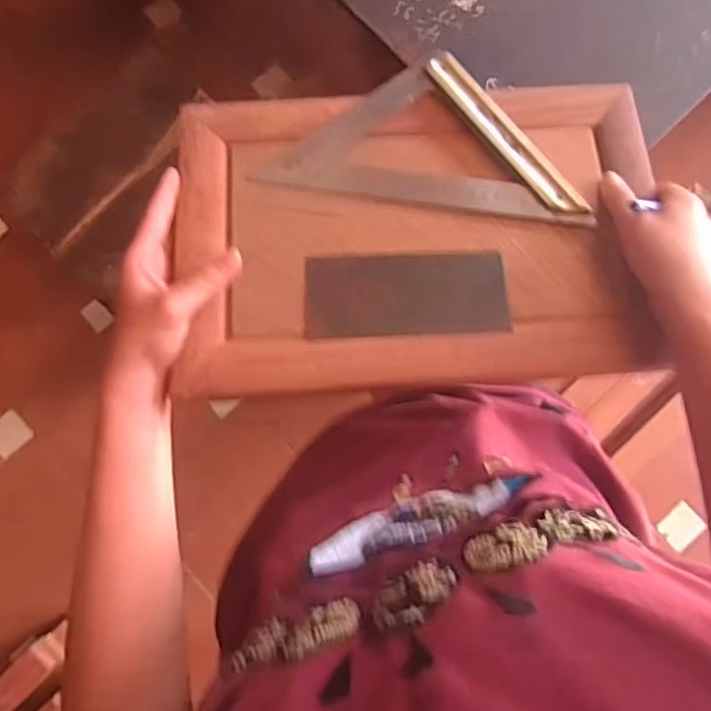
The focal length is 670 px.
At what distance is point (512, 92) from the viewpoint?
21.92 inches

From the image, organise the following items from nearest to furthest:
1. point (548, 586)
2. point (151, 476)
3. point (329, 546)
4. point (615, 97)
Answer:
point (548, 586)
point (329, 546)
point (151, 476)
point (615, 97)

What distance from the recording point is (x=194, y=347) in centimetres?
47.7

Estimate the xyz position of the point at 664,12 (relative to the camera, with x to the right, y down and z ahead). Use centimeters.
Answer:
(30.8, -34.1, 61.8)

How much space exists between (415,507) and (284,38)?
1.33 meters

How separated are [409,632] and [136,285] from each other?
309 mm

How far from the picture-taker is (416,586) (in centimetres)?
28.0

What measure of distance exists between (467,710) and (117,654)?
0.947 feet

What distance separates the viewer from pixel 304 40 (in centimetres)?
141.3

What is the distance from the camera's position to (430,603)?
26.7 cm

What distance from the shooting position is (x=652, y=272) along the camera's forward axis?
0.46 metres

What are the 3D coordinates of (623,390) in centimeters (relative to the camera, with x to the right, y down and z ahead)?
(47.5, 5.6, 119.4)

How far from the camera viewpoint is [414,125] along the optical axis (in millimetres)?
510

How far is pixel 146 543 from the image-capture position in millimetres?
458

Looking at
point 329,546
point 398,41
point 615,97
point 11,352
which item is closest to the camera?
point 329,546

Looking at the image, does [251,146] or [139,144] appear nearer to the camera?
[251,146]

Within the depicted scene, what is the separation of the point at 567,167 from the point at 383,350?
0.22 metres

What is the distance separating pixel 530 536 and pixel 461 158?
0.32 meters

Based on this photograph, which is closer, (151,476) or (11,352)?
(151,476)

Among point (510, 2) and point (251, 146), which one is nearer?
point (251, 146)

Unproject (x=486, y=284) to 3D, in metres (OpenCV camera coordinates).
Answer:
(0.097, -0.054, 0.490)

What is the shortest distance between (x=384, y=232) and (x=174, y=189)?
0.16 metres

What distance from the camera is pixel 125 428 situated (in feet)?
1.52
